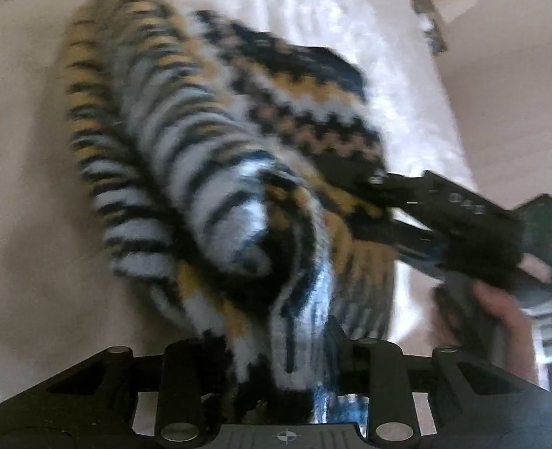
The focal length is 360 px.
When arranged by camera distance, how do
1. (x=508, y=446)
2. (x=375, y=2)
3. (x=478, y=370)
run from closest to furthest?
(x=508, y=446), (x=478, y=370), (x=375, y=2)

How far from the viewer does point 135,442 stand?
5.5 centimetres

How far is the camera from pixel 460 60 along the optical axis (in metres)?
1.79

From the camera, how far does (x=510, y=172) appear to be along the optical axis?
1.60 meters

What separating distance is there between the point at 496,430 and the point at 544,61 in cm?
234.8

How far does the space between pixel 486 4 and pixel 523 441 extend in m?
2.07

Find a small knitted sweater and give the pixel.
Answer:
(212, 151)

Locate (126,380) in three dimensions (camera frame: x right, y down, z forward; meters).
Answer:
(-0.035, 0.036, 0.074)

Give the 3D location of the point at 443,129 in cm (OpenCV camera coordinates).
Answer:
(35.8, -20.7, 70.4)

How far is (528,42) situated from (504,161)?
0.81m

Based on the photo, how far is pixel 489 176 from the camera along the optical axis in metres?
1.68

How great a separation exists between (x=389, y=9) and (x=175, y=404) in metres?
0.84

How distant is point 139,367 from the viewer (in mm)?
87

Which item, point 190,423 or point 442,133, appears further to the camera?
point 442,133

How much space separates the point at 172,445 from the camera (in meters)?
0.06

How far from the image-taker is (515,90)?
1.65m

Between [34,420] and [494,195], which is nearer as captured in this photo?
[34,420]

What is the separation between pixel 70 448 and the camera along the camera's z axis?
50 mm
